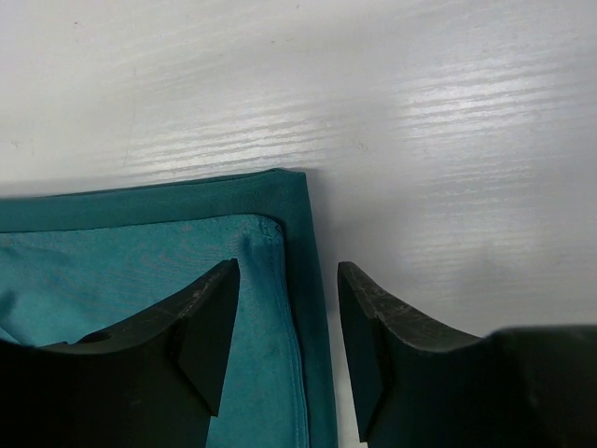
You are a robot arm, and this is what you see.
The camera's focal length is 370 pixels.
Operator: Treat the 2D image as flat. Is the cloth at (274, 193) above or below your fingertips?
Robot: Above.
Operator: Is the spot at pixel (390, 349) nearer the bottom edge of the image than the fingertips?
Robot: Yes.
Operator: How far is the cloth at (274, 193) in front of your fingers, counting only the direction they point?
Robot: Around 33 millimeters.
